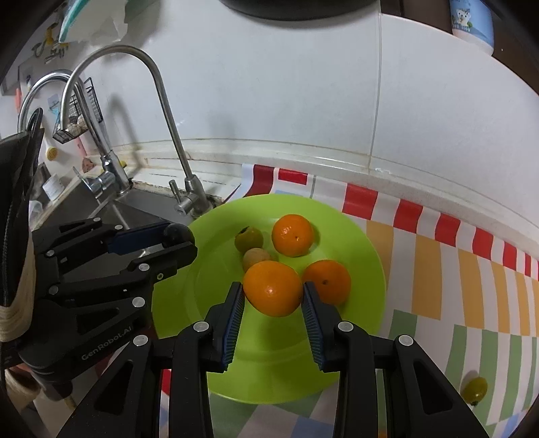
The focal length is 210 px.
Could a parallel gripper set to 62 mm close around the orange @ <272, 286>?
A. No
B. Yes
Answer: B
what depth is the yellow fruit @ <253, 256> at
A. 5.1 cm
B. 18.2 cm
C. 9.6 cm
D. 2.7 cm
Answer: B
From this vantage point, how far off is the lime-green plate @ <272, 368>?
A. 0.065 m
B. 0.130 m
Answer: B
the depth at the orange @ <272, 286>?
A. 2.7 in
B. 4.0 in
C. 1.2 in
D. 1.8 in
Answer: B
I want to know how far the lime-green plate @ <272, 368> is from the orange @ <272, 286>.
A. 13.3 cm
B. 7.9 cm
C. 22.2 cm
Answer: B
